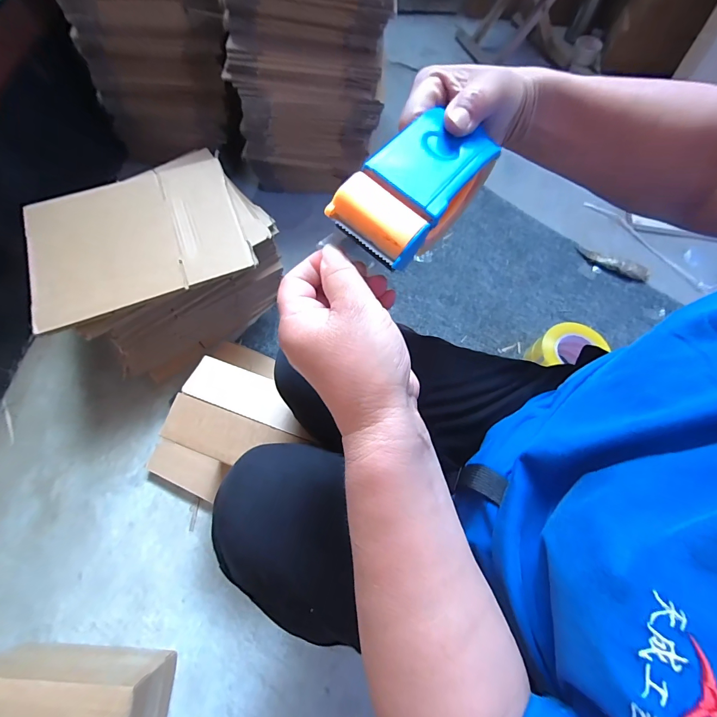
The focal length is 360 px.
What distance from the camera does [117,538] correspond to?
0.654m

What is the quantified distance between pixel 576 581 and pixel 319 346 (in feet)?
0.635

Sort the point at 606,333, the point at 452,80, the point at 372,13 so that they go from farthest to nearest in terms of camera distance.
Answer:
the point at 606,333, the point at 372,13, the point at 452,80

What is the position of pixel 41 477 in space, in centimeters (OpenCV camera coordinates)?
(-61.9, 23.2, 69.4)

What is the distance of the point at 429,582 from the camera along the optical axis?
7.43 inches

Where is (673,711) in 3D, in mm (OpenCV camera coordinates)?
(124, 139, 140)

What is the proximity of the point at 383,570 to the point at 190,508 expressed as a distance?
1.987 feet

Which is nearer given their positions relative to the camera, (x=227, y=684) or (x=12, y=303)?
(x=227, y=684)

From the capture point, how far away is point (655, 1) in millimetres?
1047

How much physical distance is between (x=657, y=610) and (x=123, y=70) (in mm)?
1176

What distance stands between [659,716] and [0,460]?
1.016 meters

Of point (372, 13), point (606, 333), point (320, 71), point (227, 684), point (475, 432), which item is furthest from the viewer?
point (606, 333)

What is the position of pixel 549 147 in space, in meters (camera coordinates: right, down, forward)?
(0.170, -0.188, 0.317)

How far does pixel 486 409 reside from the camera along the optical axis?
378mm

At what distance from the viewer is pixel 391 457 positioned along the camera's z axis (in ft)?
0.625

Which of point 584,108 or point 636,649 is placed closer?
point 636,649

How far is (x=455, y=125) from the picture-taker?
0.237 meters

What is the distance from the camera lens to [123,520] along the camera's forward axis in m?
0.664

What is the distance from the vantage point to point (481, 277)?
0.859m

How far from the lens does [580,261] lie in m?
0.884

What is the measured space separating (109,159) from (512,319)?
110.8 centimetres

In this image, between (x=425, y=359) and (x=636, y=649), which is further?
(x=425, y=359)

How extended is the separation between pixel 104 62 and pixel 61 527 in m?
0.961
